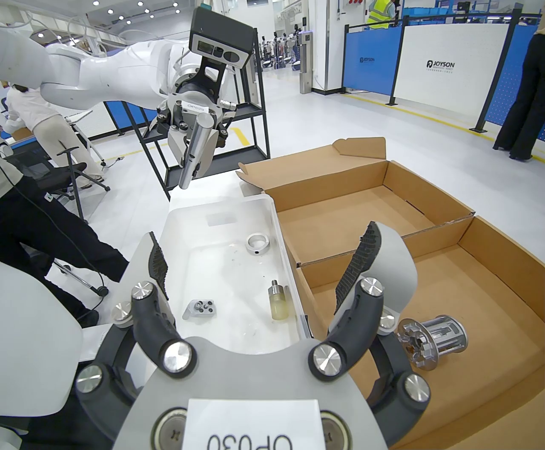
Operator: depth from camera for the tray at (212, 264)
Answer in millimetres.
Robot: Its depth is about 397 millimetres.
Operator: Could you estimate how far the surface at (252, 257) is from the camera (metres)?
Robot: The surface at (252, 257) sits about 0.394 metres away.
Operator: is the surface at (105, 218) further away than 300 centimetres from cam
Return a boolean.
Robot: false
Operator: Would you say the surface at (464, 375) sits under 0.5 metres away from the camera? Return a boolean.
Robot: true
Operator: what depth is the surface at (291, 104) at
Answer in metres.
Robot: The camera is 3.982 metres from the surface at (291, 104).
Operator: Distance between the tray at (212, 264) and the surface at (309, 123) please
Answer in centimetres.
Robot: Approximately 320.6 centimetres.
